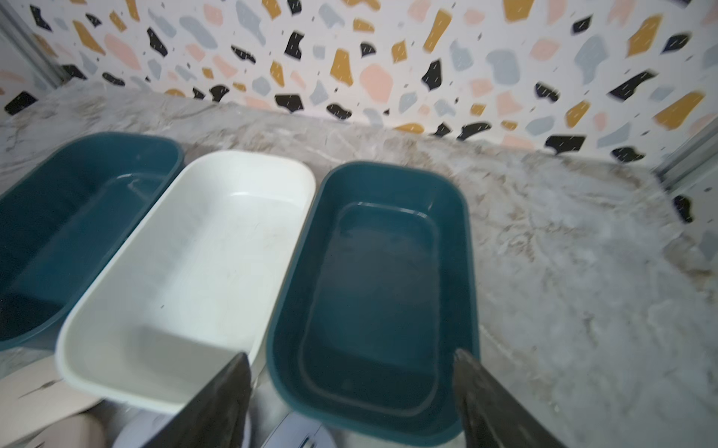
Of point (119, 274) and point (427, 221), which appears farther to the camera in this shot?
point (427, 221)

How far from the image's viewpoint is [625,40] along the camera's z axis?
306mm

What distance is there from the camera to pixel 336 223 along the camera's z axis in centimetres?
32.0

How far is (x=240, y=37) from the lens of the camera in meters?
0.427

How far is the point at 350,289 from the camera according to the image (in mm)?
278

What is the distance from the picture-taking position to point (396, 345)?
0.818ft

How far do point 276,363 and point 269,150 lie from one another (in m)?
0.318

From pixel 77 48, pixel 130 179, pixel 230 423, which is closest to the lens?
pixel 230 423

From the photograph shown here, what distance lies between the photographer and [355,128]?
1.451 ft

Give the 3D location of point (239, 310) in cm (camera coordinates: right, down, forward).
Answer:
(-12.1, 8.6, 26.7)

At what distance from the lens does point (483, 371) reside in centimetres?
8.0

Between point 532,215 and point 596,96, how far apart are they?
18.4 cm

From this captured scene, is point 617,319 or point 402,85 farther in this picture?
point 402,85

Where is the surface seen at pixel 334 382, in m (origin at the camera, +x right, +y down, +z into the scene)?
(-0.018, 0.137, 0.232)

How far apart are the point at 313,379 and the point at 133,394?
132 millimetres

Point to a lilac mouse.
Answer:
[299, 434]

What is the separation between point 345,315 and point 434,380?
0.100 meters

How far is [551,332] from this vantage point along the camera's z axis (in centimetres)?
26.2
